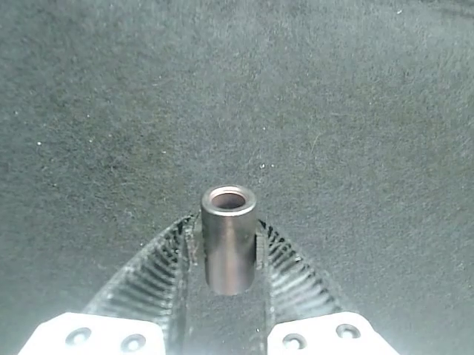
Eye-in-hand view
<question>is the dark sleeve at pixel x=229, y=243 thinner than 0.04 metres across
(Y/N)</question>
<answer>Y</answer>
